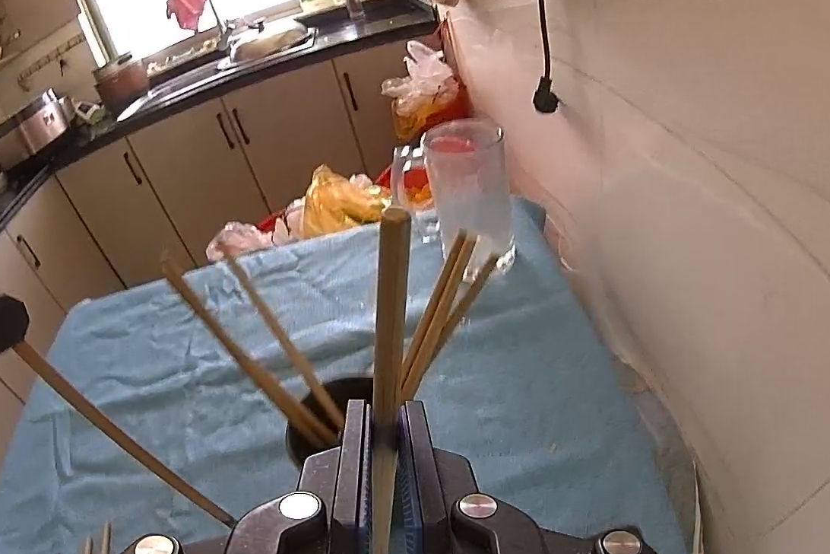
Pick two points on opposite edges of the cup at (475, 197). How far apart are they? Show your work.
Actual size: about 7.4 cm
Edge pixels: (435, 206), (508, 190)
Size in the image = sqrt((508 - 435)^2 + (206 - 190)^2) = 75 px
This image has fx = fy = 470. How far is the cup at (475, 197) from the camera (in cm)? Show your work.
Depth = focal length * actual size / size in the image = 470 * 7.4 / 75 = 46.4 cm
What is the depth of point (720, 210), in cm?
30.8
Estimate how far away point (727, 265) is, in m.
0.315
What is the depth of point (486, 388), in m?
0.390
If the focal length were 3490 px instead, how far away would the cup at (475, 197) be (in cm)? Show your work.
Depth = focal length * actual size / size in the image = 3490 * 7.4 / 75 = 344.3 cm
